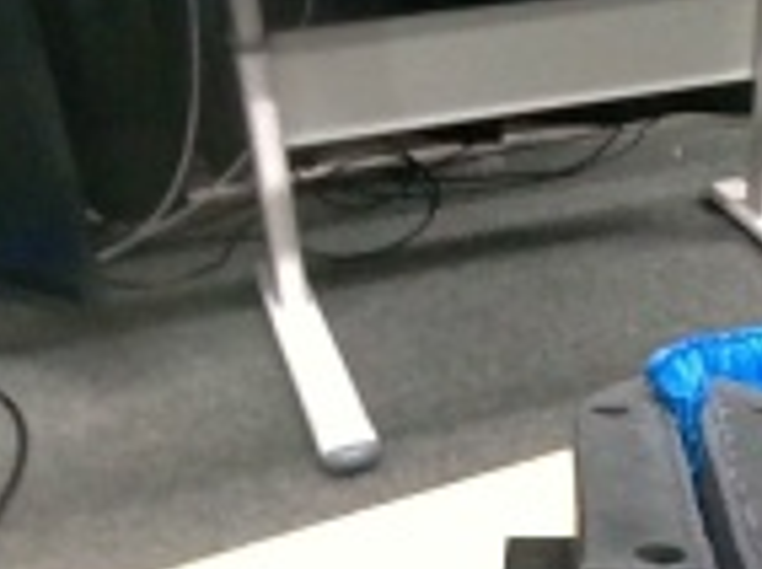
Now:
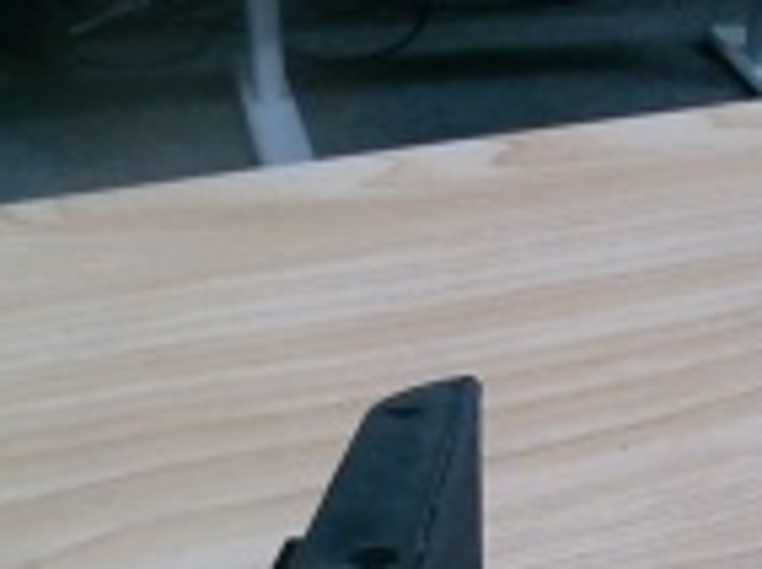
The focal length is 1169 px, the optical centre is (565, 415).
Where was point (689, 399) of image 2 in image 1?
out of view
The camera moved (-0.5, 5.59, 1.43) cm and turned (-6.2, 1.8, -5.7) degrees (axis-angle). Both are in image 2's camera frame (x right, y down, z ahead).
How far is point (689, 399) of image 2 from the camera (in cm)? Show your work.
Match in image 1: out of view, so can't triangulate
Depth ≈ 27.0 cm
